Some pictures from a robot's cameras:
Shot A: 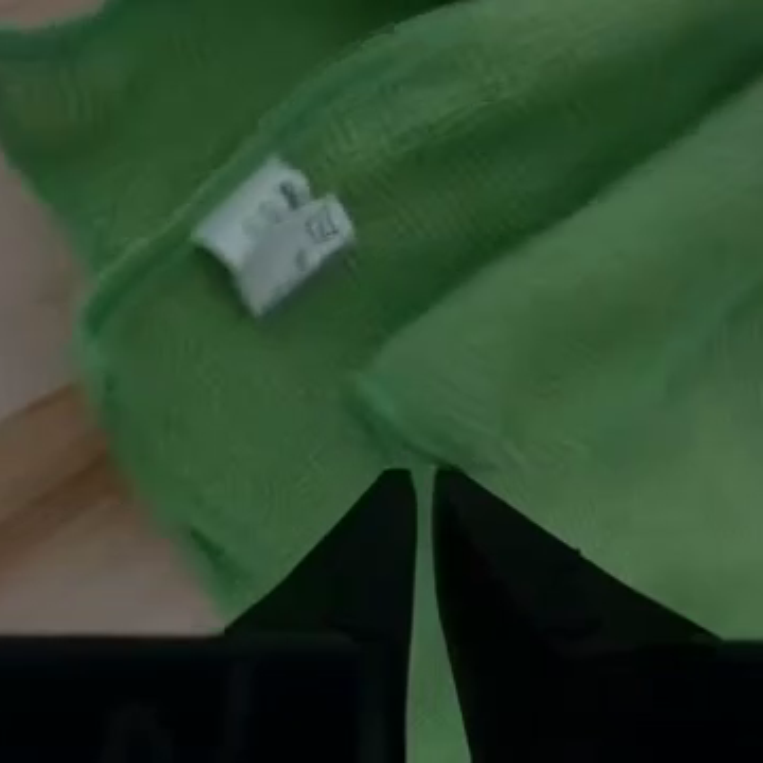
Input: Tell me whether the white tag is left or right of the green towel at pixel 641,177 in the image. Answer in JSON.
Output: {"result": "left"}
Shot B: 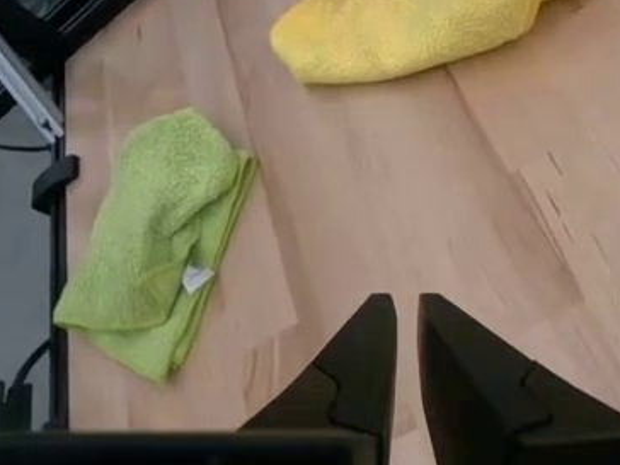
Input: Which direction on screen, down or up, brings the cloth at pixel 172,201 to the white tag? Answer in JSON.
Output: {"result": "down"}
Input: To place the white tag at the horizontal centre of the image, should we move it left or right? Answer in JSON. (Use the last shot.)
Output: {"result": "right"}
